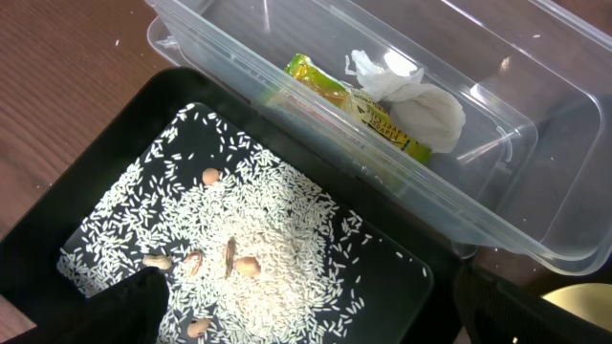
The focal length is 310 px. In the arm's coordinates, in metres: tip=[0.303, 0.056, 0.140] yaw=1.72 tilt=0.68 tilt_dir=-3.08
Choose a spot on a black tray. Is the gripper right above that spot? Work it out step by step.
Black tray: at (34, 288)
Going straight down, the gripper lands at: (291, 258)
Error right in the image: about -0.174 m
Error up in the image: about -0.021 m
Image right, in the arm's axes = (cos(yaw), sin(yaw)) = (cos(1.72), sin(1.72)) = (-0.149, 0.989)
Image up, in the arm's axes = (-sin(yaw), cos(yaw)) = (-0.989, -0.149)
Move = error right * image right + error up * image up = -0.174 * (-0.149, 0.989) + (-0.021) * (-0.989, -0.149) = (0.047, -0.169) m
Target = tip + move = (0.303, 0.056) + (0.047, -0.169) = (0.350, -0.113) m
Distance to move = sqrt(0.047^2 + (-0.169)^2) = 0.175 m
Lined up (within 0.02 m)? 0.175 >= 0.02, so no
